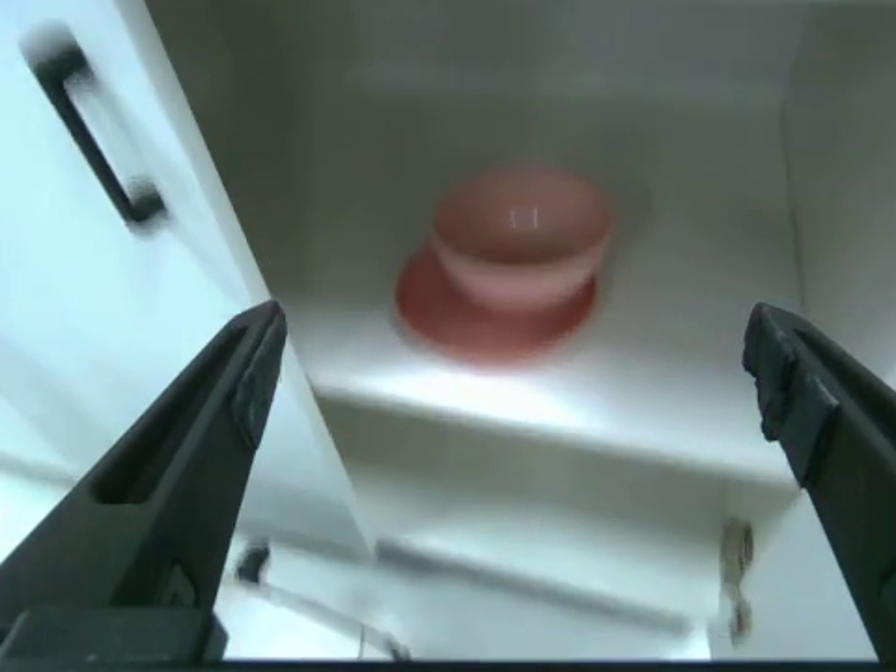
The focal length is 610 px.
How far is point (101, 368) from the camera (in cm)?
51.6
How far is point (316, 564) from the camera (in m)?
0.785
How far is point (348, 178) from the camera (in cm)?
64.2
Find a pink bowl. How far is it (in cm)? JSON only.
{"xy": [523, 221], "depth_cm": 52.8}
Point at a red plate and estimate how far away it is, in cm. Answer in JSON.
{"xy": [482, 336], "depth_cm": 47.0}
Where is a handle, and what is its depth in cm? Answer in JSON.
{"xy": [62, 64], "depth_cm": 27.9}
